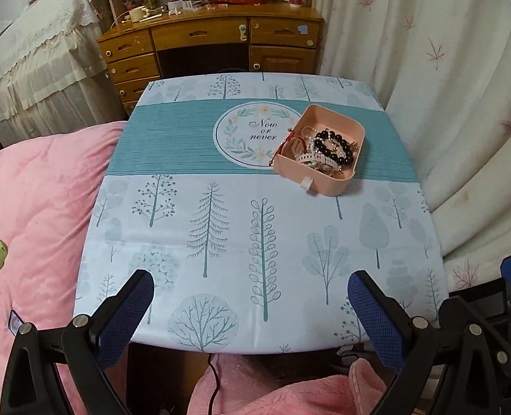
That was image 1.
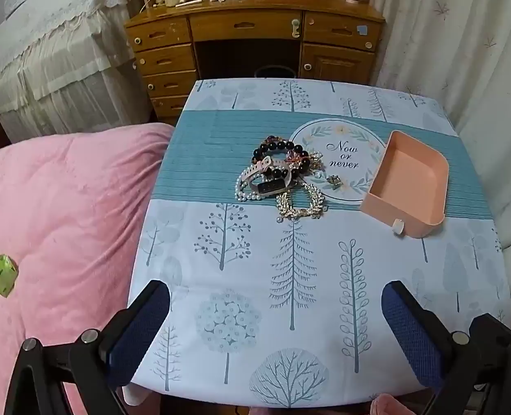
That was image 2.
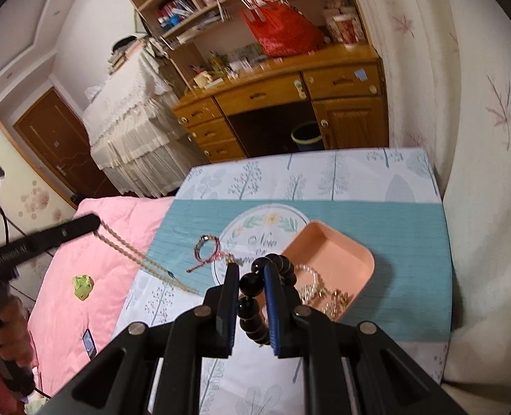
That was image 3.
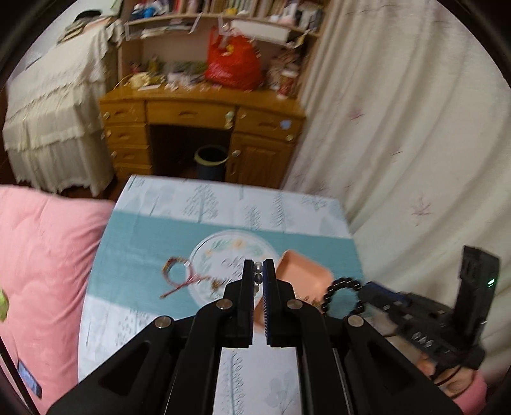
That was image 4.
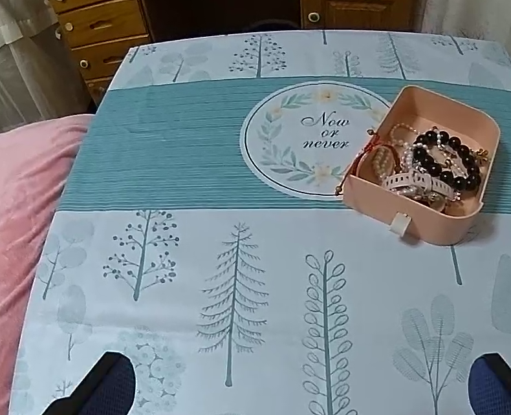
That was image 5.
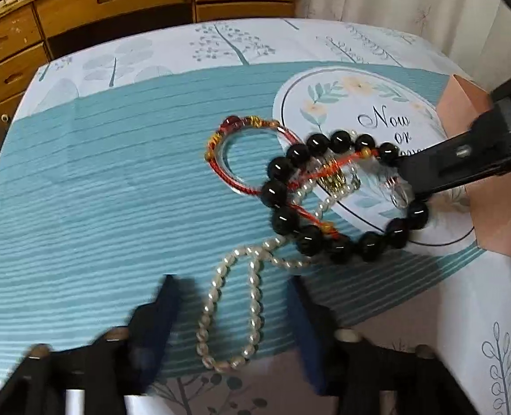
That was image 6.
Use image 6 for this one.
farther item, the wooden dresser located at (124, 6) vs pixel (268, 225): wooden dresser located at (124, 6)
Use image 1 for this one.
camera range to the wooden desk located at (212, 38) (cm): 89.5
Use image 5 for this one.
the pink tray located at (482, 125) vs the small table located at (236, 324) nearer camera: small table
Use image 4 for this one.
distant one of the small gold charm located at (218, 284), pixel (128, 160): pixel (128, 160)
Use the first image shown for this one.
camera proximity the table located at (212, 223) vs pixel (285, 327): pixel (285, 327)
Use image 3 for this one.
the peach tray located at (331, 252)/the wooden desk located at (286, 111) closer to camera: peach tray
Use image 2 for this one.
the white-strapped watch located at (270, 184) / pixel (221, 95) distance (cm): 28.9
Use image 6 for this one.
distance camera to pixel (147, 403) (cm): 9.2
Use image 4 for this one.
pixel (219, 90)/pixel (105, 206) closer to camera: pixel (105, 206)
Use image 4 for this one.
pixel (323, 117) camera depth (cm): 72.1
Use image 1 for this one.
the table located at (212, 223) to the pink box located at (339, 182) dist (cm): 21.3
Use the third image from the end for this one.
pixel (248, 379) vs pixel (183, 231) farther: pixel (183, 231)
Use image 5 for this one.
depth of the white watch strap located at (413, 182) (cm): 34.3
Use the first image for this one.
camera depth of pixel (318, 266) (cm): 32.7
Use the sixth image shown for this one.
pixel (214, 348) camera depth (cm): 11.0
